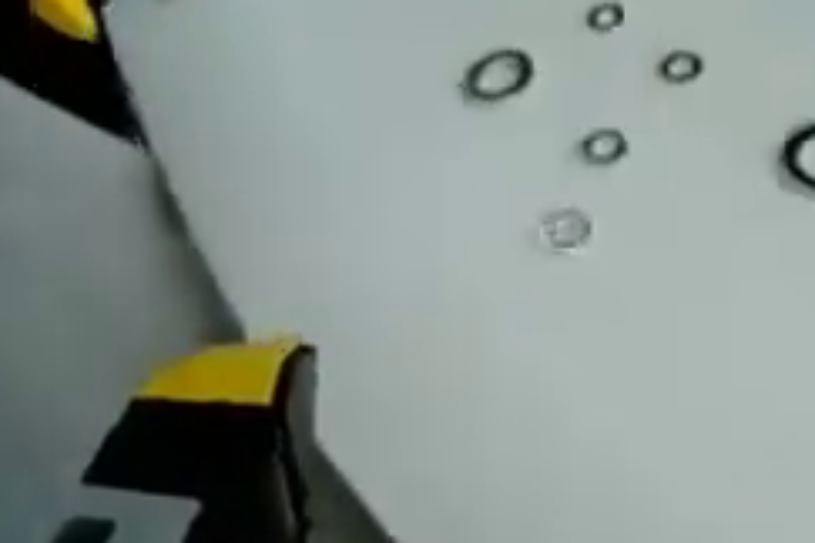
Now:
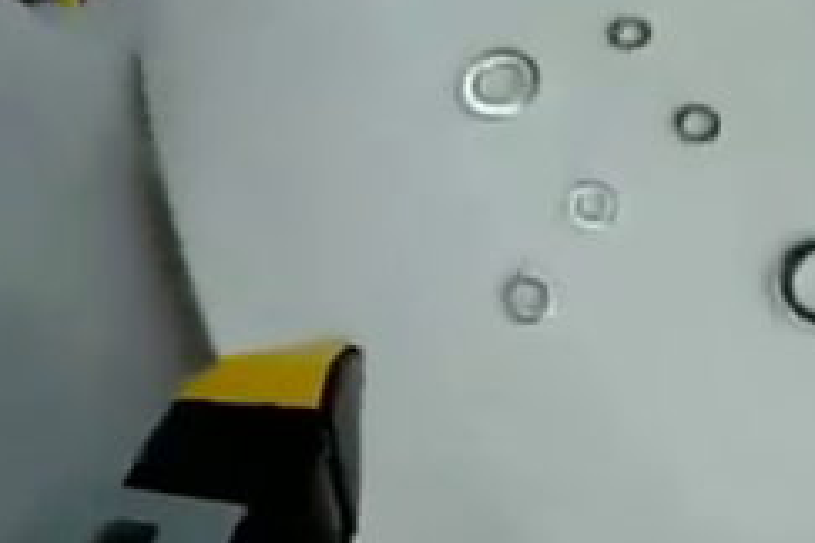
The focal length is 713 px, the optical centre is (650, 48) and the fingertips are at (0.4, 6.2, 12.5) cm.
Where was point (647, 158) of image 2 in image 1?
[643, 103]
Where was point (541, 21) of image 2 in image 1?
[523, 24]
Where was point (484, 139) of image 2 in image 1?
[491, 121]
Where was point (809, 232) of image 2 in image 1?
[803, 122]
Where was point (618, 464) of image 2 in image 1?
[670, 356]
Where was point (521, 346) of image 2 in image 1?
[559, 274]
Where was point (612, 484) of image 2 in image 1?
[667, 376]
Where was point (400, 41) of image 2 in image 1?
[396, 63]
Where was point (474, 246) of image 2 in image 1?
[500, 201]
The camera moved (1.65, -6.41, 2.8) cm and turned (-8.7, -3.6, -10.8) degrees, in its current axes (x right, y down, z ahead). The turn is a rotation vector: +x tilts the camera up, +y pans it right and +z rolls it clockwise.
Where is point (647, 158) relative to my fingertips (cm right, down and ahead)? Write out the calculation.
Match in image 1: (643, 103)
Lens distortion: small
Without the rotation = (643, 103) rotated by (8.7, 3.6, 10.8) degrees = (688, -3)
Parallax in y = -3 - 158 = -161 px
Pixels from centre = -3 - 48 = -51 px
Depth = (focal length * move down - pixels from centre * move ahead) / parallax = (713 * (-6.41) - (-51) * 2.8) / (-161) = (-4570.33 - (-142.8)) / (-161) = -4427.53 / (-161) = 27.5 cm
Right of the camera = (x - centre x) * depth / focal length = (647 - 650) * 27.5 / 713 = -0.1 cm
Down from the camera = (y - centre y) * depth / focal length = (158 - 48) * 27.5 / 713 = 4.2 cm
From the fingertips = (right, down, depth) - fingertips = (-0.1, 4.2, 27.5) - (0.4, 6.2, 12.5) = (-0.5, -2.0, 15.0) cm
Between the fingers? no
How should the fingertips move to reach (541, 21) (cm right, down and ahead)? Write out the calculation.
Match in image 1: (523, 24)
Lens distortion: small
Without the rotation = (523, 24) rotated by (8.7, 3.6, 10.8) degrees = (584, -104)
Parallax in y = -104 - 21 = -125 px
Pixels from centre = -104 - 48 = -152 px
Depth = (focal length * move down - pixels from centre * move ahead) / parallax = (713 * (-6.41) - (-152) * 2.8) / (-125) = (-4570.33 - (-425.6)) / (-125) = -4144.73 / (-125) = 33.2 cm
Right of the camera = (x - centre x) * depth / focal length = (541 - 650) * 33.2 / 713 = -5.1 cm
Down from the camera = (y - centre y) * depth / focal length = (21 - 48) * 33.2 / 713 = -1.3 cm
From the fingertips = (right, down, depth) - fingertips = (-5.1, -1.3, 33.2) - (0.4, 6.2, 12.5) = (-5.5, -7.5, 20.7) cm
Between the fingers? no
